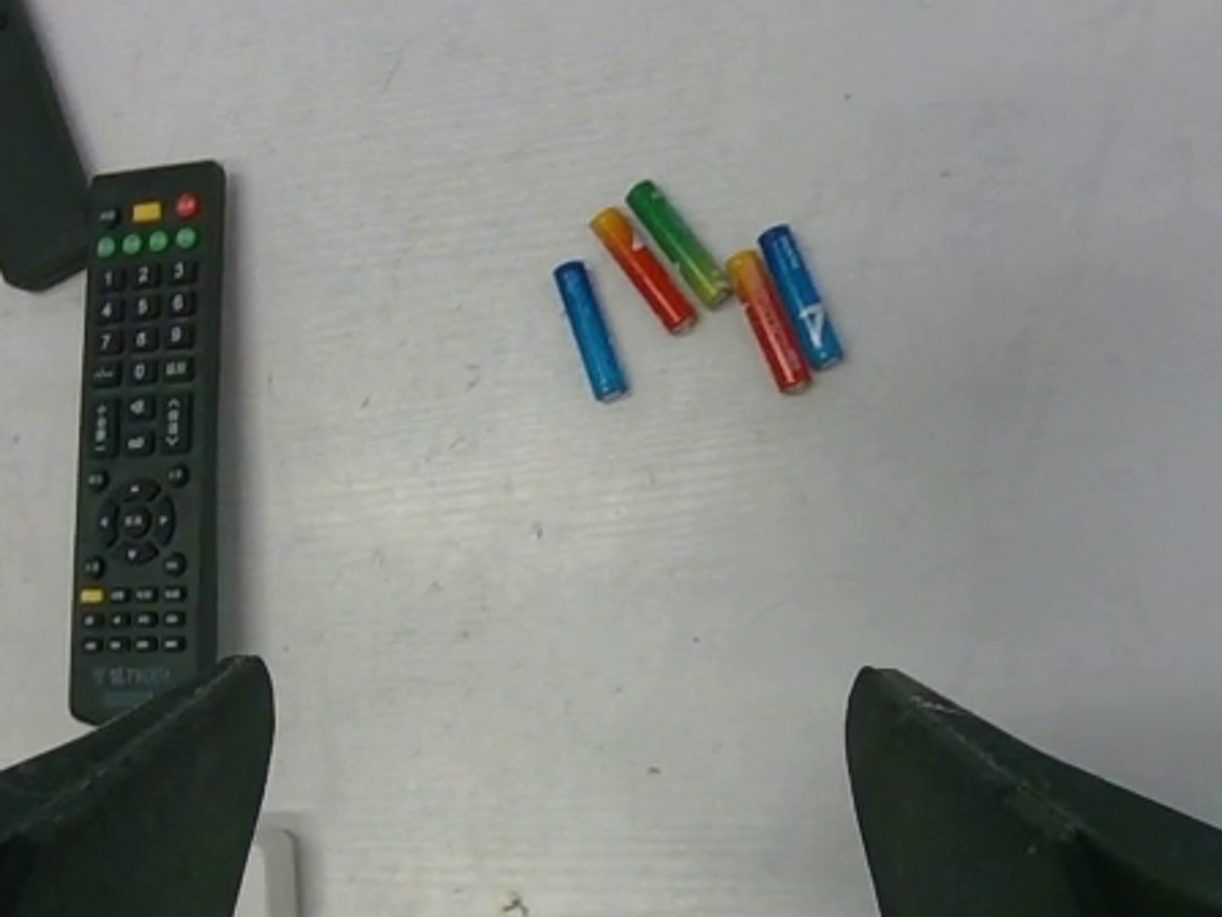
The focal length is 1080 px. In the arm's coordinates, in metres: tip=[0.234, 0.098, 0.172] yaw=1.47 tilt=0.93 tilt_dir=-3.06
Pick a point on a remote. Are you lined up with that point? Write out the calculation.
Remote: pixel (20, 154)
Where the gripper would land if lowered straight down: (701, 641)
Gap right in the picture ≈ -0.232 m
Gap up in the picture ≈ 0.164 m
Picture right, in the arm's axes = (cos(yaw), sin(yaw)) = (cos(1.47), sin(1.47)) = (0.101, 0.995)
Picture up, in the arm's axes = (-sin(yaw), cos(yaw)) = (-0.995, 0.101)
Move = gap right × picture right + gap up × picture up = -0.232 × (0.101, 0.995) + 0.164 × (-0.995, 0.101) = (-0.187, -0.214) m
Goal = tip + move = (0.234, 0.098) + (-0.187, -0.214) = (0.047, -0.116) m
Distance to move = √((-0.187)² + (-0.214)²) = 0.284 m
Lined up (within 0.02 m)? 0.284 ≥ 0.02, so no
